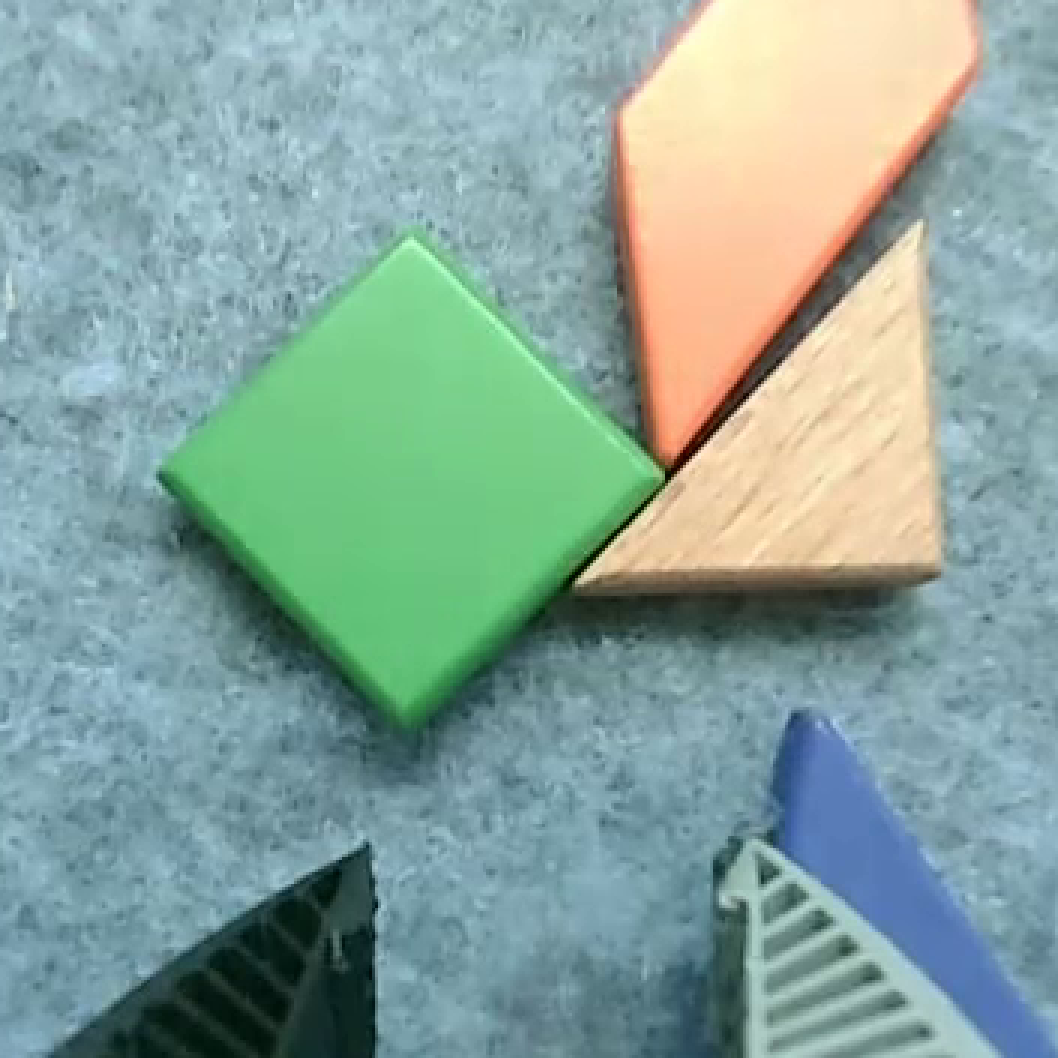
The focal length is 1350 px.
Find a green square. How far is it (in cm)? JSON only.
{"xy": [409, 475], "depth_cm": 12.8}
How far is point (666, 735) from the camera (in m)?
0.134
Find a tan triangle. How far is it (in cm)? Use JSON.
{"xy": [813, 490], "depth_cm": 12.7}
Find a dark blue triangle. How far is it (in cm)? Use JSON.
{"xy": [840, 828], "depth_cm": 12.1}
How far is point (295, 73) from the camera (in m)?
0.142
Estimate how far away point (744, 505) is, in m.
0.127
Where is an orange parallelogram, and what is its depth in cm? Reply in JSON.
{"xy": [774, 124], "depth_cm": 13.0}
